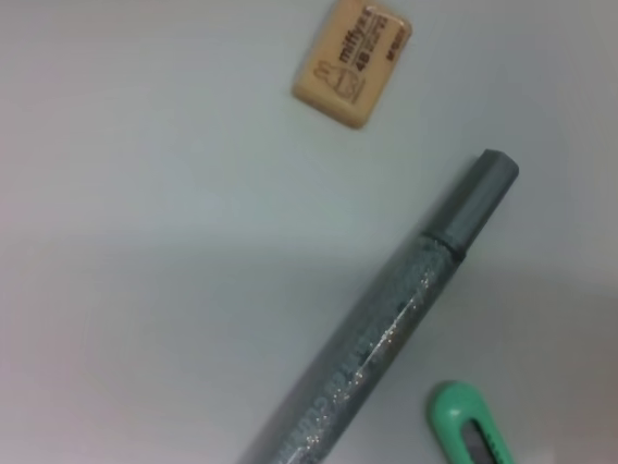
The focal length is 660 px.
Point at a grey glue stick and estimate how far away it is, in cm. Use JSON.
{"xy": [381, 325], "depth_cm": 17.0}
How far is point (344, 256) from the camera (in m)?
0.182
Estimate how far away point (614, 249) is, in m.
0.204
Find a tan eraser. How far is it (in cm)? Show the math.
Pixel: (351, 56)
Endpoints: (323, 112), (380, 5)
Apparent size = √((380 - 323)² + (112 - 5)²) = 121 px
Actual size ≈ 3.4 cm
Distance = focal length × actual size / apparent size = 660 × 3.4 / 121 = 18.5 cm
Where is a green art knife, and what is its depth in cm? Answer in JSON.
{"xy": [470, 431], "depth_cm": 17.8}
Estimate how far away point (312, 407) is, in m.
0.163
